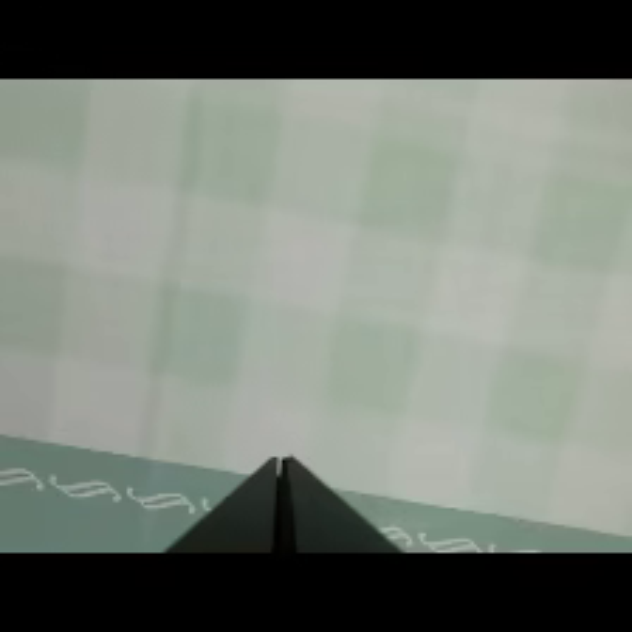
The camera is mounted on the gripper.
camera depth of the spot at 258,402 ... 313 mm
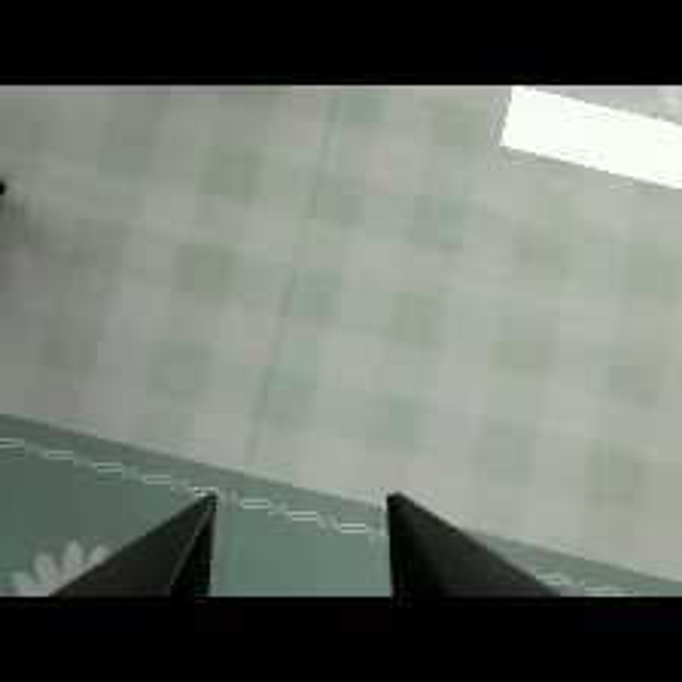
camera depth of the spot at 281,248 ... 512 mm
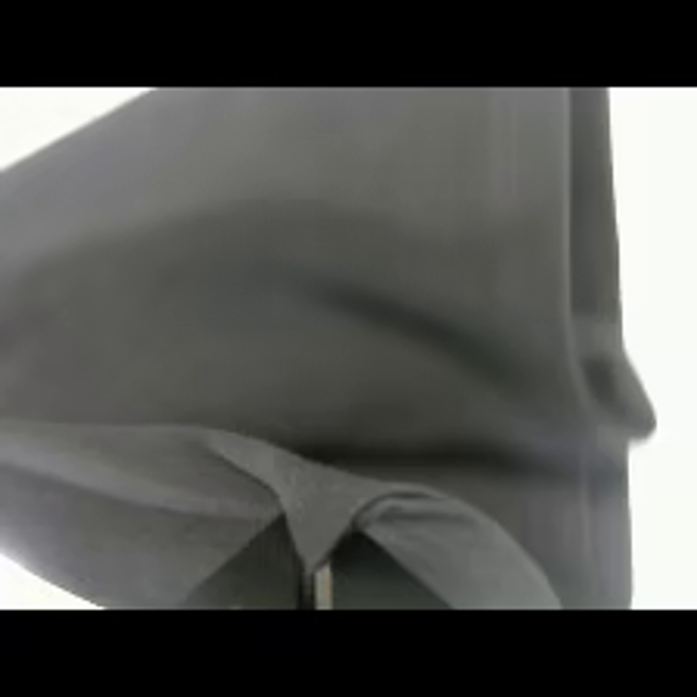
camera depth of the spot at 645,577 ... 219 mm
